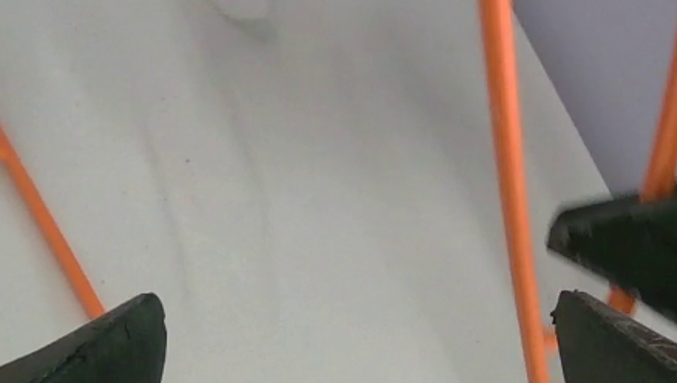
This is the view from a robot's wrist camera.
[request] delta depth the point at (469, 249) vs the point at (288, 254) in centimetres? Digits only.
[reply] 12.2
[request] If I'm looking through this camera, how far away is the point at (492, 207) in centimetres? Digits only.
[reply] 57.1
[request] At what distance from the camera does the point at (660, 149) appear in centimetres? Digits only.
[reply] 22.1
